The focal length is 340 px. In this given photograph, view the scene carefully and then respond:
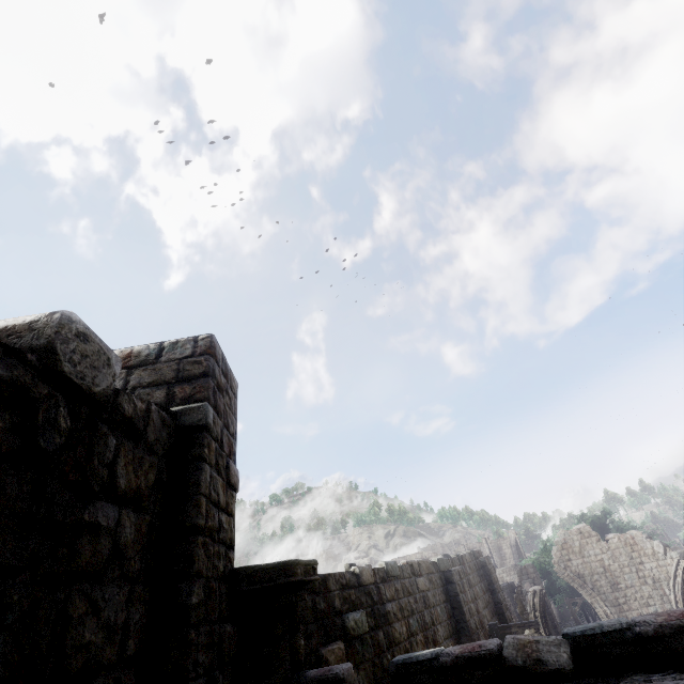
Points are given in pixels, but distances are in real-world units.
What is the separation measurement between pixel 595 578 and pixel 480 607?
8.01 m

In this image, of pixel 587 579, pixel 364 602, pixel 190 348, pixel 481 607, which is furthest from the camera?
pixel 587 579

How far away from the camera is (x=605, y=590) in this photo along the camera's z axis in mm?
16828

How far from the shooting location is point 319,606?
22.1 ft

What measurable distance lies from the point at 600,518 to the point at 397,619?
57.3 meters

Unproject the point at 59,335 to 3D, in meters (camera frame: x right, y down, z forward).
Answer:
(-1.76, -0.04, 2.13)

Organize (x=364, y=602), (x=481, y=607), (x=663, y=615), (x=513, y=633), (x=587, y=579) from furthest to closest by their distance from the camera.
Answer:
(x=587, y=579)
(x=513, y=633)
(x=481, y=607)
(x=364, y=602)
(x=663, y=615)

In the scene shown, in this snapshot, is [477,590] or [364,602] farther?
[477,590]

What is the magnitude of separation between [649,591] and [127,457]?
23.5m

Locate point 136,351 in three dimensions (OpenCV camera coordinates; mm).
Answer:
(-2599, 115, 4320)

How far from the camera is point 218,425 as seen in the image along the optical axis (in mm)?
4152

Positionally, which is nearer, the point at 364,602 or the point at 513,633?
the point at 364,602

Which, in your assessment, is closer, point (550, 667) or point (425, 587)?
point (550, 667)

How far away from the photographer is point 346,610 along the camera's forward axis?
287 inches

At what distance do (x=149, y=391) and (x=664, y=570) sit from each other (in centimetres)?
2349

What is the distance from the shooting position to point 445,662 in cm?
324

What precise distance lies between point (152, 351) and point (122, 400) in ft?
5.71

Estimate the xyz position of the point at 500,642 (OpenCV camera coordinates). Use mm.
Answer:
(1507, 2857, 3248)

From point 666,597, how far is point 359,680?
17865 mm

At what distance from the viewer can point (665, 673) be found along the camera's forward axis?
2.46 meters

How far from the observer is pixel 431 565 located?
456 inches

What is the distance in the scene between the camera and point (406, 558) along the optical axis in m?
59.9

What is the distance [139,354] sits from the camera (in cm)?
429
